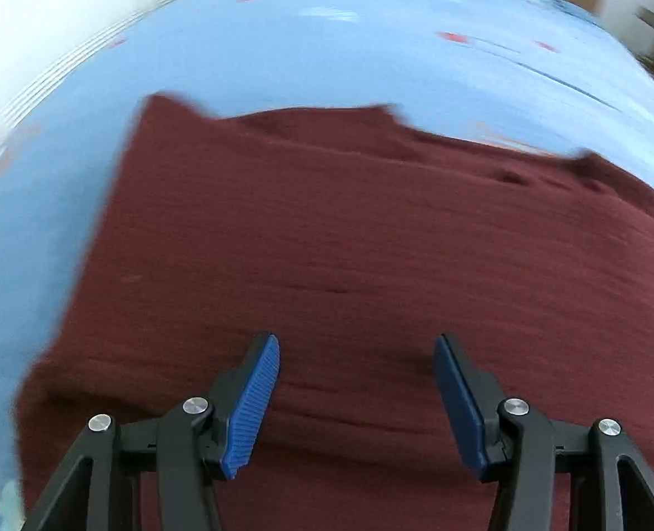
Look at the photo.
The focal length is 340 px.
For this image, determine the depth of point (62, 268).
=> 19.4 cm
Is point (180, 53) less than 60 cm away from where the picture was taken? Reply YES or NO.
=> YES
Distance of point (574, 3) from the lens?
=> 86.6 cm
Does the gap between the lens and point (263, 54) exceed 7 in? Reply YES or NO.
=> YES
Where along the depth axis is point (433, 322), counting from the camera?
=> 14.9 cm
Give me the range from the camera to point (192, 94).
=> 31.9 cm
